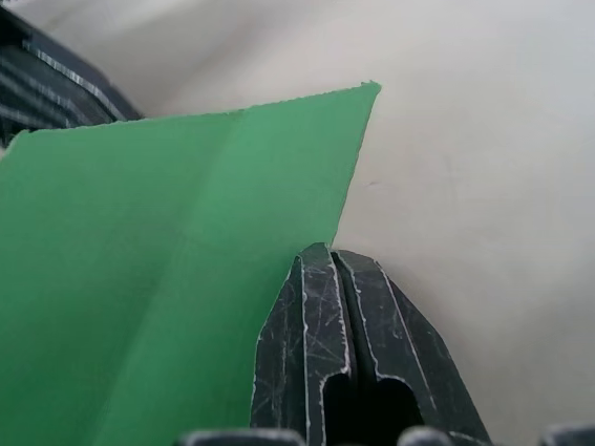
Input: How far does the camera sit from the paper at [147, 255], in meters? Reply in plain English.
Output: From where the picture was taken, the paper at [147, 255] is about 0.104 meters away.
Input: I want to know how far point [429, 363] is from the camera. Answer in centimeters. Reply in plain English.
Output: Point [429, 363] sits 6.2 centimeters from the camera.
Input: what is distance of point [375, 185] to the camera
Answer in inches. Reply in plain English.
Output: From the viewpoint of this photo, point [375, 185] is 4.6 inches away.
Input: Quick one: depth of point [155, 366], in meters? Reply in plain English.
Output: Point [155, 366] appears at a camera distance of 0.089 meters.
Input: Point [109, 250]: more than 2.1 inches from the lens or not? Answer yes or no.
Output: Yes.
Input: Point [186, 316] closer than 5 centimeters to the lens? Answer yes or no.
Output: No.
